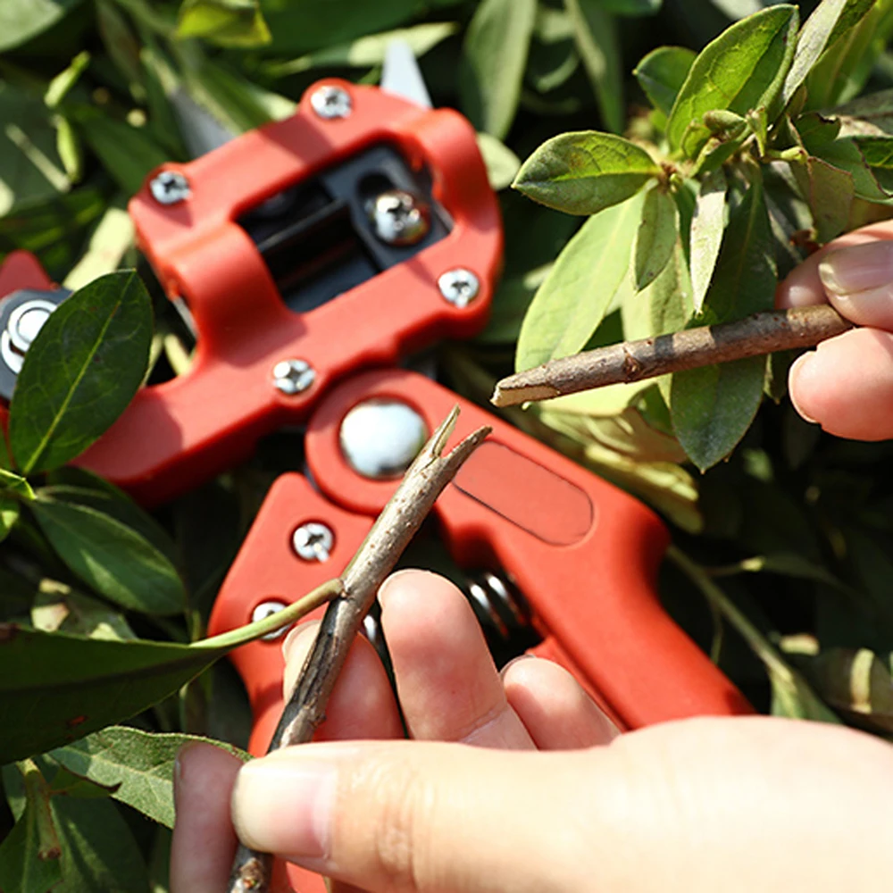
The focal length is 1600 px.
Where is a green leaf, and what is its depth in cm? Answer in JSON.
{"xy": [729, 298], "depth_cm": 22.8}
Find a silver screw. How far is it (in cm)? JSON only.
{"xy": [399, 217], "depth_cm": 26.3}
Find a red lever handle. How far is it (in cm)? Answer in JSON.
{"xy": [546, 552], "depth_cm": 24.1}
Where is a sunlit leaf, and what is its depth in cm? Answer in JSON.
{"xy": [80, 371], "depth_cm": 23.4}
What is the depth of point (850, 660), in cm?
25.4
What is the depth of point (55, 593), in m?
0.25
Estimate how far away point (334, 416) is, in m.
0.25
